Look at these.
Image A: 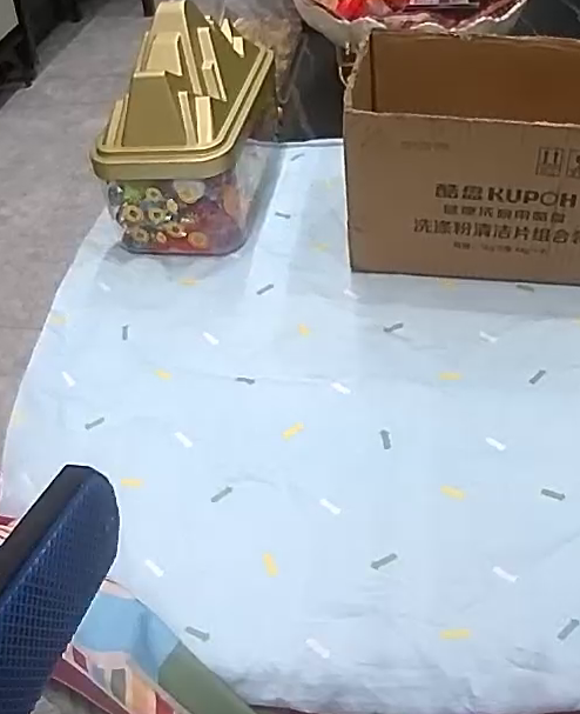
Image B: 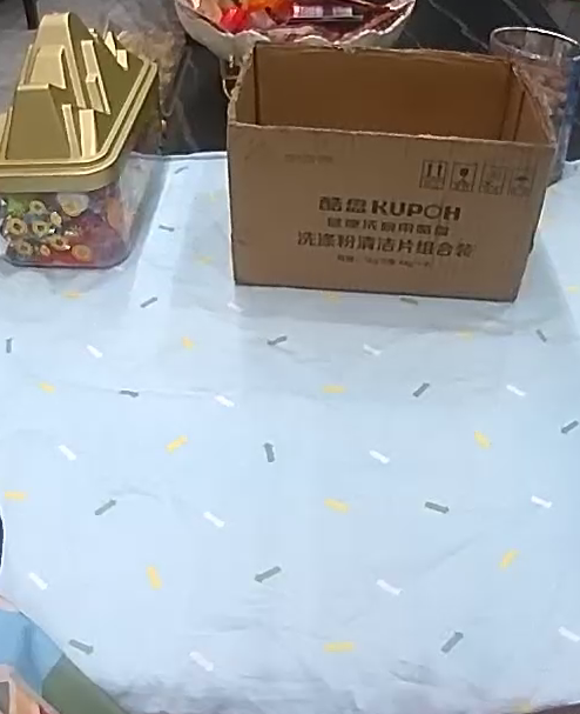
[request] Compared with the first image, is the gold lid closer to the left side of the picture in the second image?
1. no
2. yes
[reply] 2. yes
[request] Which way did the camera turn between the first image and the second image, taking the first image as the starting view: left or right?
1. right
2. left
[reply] 1. right
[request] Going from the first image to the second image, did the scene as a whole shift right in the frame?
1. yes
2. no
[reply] 2. no
